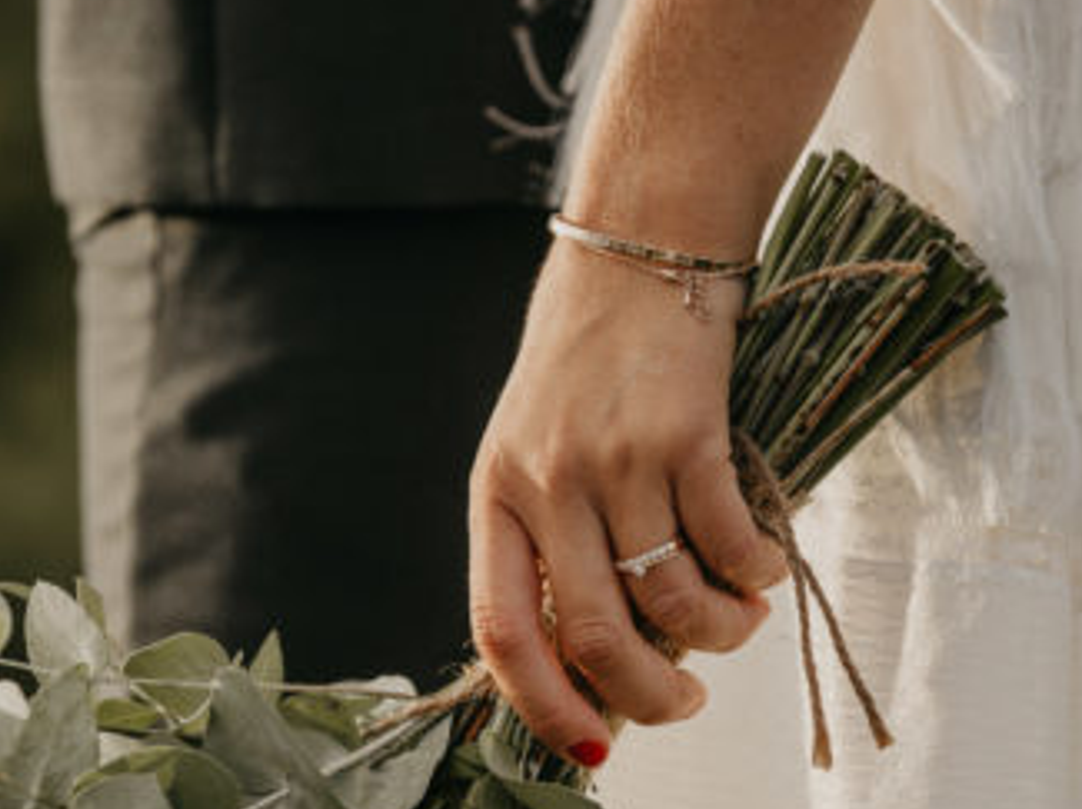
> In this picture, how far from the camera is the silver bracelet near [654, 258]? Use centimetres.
112.1 centimetres
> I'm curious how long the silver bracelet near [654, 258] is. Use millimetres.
59 millimetres
